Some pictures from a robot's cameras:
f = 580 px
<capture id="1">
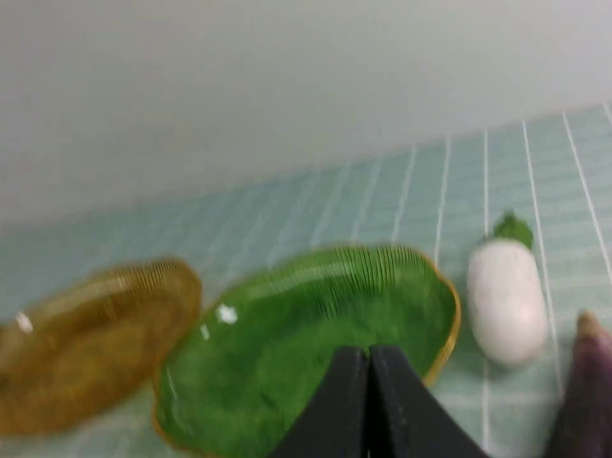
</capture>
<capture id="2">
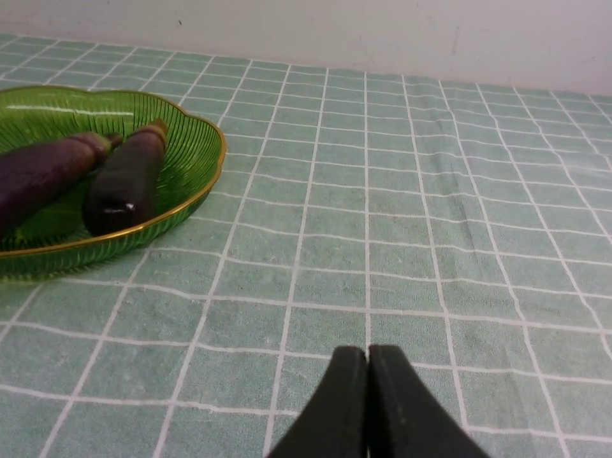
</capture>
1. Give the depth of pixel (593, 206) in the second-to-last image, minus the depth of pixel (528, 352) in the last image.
8.4 inches
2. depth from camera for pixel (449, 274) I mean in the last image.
15.2 inches
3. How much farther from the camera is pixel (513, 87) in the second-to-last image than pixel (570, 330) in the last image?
14.5 inches
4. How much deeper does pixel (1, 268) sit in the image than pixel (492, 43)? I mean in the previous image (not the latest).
12.6 inches
